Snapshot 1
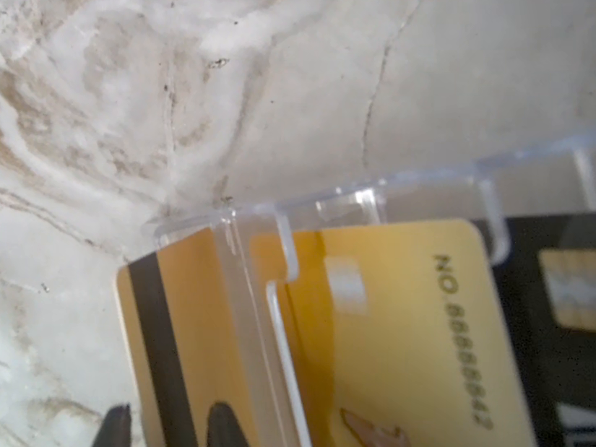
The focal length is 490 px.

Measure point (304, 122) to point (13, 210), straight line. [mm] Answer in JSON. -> {"estimate_mm": 89}
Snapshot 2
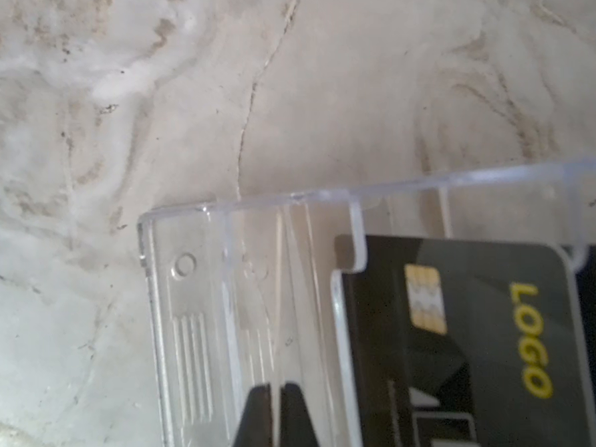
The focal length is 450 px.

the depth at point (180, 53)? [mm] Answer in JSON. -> {"estimate_mm": 148}
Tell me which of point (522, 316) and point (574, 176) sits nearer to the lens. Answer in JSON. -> {"estimate": "point (522, 316)"}
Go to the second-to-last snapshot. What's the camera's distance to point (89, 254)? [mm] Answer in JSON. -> {"estimate_mm": 132}
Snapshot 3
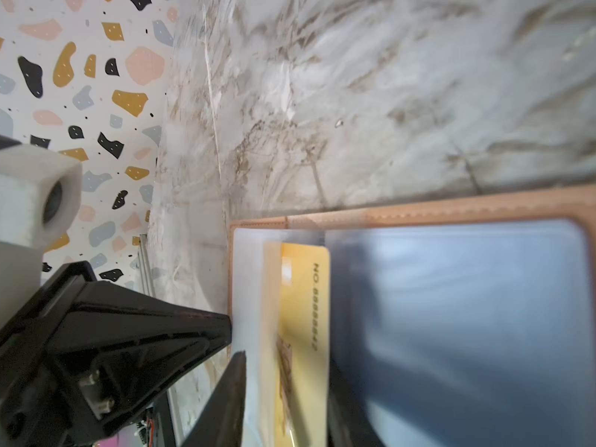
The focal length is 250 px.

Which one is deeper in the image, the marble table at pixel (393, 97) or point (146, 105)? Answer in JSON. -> {"estimate": "point (146, 105)"}
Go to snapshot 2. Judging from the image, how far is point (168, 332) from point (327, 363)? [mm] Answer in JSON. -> {"estimate_mm": 54}
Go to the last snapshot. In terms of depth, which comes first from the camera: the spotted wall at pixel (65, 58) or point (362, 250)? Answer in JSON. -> {"estimate": "point (362, 250)"}
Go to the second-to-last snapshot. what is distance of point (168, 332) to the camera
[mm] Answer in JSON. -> {"estimate_mm": 153}
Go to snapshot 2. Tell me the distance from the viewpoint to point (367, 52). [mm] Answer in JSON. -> {"estimate_mm": 155}
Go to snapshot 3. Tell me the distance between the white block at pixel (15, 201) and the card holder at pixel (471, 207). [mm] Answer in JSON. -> {"estimate_mm": 133}
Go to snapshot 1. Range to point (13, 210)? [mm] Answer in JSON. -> {"estimate_mm": 126}
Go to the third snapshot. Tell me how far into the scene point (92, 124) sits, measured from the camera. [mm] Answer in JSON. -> {"estimate_mm": 416}
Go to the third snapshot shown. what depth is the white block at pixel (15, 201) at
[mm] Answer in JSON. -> {"estimate_mm": 72}
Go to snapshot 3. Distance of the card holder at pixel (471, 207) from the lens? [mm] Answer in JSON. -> {"estimate_mm": 68}
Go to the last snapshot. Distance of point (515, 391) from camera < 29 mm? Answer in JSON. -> {"estimate": false}
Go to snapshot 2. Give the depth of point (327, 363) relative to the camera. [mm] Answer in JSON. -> {"estimate_mm": 160}
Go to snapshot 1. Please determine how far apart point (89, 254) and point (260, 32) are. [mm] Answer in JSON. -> {"estimate_mm": 80}
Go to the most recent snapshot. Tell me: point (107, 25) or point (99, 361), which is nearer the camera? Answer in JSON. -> {"estimate": "point (99, 361)"}
